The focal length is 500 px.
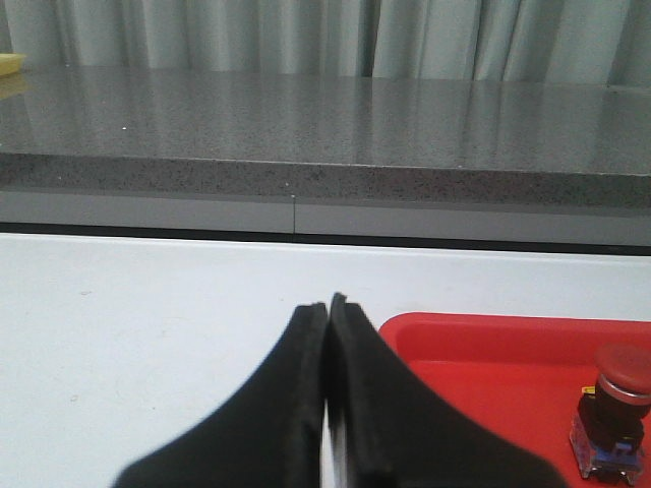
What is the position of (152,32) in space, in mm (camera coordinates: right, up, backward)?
(-377, 410, -1087)

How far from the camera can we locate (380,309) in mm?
455

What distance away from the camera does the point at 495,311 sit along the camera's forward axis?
457 millimetres

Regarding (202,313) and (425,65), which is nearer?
(202,313)

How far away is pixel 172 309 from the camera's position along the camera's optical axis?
0.445 m

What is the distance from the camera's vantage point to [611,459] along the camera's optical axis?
0.282m

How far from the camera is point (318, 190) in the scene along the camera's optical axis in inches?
21.19

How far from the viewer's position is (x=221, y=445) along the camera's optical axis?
63 millimetres

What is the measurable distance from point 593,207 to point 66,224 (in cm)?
58.5

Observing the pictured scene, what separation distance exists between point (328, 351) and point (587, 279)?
48.4 centimetres

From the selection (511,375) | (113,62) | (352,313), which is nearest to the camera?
(352,313)

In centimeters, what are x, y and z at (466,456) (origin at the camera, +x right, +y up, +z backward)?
(1.7, -2.8, -6.0)

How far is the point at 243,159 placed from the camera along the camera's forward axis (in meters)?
0.535

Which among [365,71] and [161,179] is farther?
[365,71]

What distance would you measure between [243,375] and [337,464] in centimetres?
29.5

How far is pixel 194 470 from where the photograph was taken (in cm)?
5.8

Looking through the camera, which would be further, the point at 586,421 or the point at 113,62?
the point at 113,62

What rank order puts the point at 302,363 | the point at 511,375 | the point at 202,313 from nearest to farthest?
the point at 302,363 < the point at 511,375 < the point at 202,313

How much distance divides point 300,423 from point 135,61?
123.2 cm

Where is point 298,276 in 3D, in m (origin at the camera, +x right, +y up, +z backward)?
(-0.028, -0.055, -0.504)

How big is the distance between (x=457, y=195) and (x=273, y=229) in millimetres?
208

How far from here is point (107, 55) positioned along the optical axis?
3.718 ft

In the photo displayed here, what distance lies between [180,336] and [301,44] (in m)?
0.828
